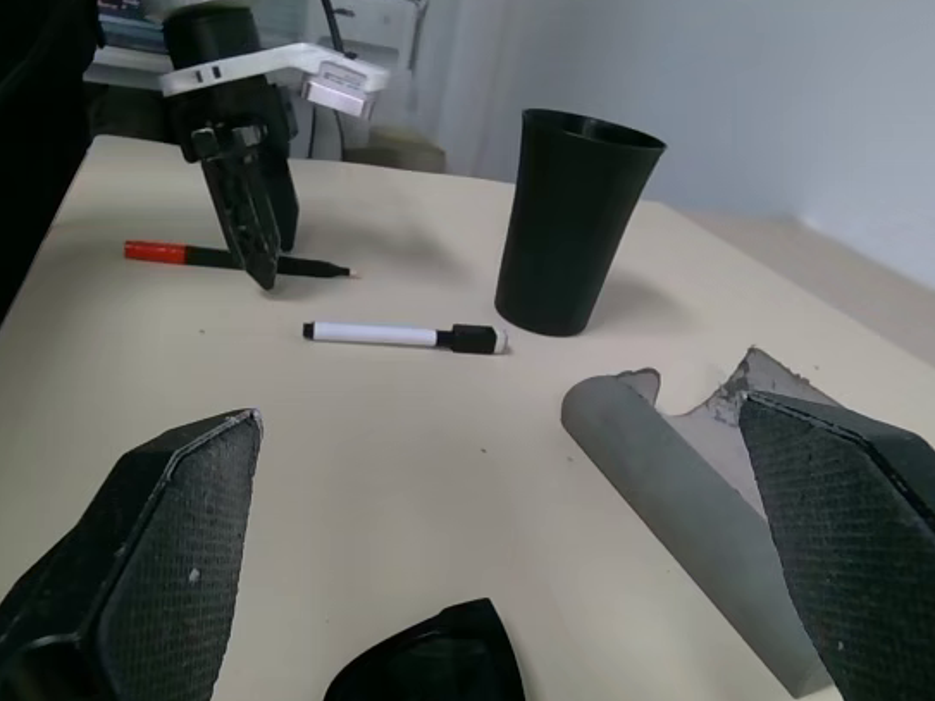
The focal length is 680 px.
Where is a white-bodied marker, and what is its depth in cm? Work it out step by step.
Pixel: (464, 338)
Endpoints: (303, 328), (506, 341)
Apparent span = √((506 - 303)² + (341 - 328)²) = 203 px
Actual span ≈ 11.1 cm
Depth = focal length · actual span / apparent span = 680 · 11.1 / 203 = 37.2 cm
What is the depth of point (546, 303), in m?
0.398
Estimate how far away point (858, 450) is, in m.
0.073
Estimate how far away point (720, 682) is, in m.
0.216
